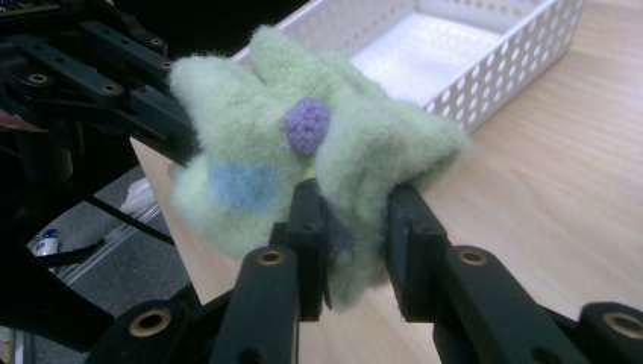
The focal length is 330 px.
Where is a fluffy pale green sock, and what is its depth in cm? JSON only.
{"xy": [288, 117], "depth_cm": 9.4}
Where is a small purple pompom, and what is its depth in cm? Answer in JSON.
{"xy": [308, 114], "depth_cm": 9.3}
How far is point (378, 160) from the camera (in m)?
0.08
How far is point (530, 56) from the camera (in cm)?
26.5
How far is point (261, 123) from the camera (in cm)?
11.4
